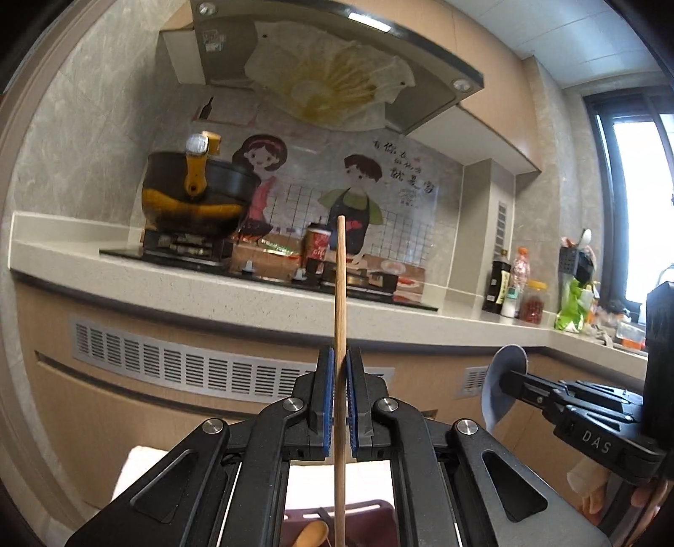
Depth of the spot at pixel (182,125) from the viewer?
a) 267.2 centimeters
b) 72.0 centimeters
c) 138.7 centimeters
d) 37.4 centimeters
b) 72.0 centimeters
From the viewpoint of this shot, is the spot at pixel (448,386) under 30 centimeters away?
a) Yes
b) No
b) No
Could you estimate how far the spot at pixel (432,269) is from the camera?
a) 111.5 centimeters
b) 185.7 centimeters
a) 111.5 centimeters
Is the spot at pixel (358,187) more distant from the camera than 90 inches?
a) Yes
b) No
b) No
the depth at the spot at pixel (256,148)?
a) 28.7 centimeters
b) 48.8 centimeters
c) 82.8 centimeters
c) 82.8 centimeters
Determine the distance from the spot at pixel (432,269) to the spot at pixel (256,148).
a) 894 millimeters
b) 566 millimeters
a) 894 millimeters
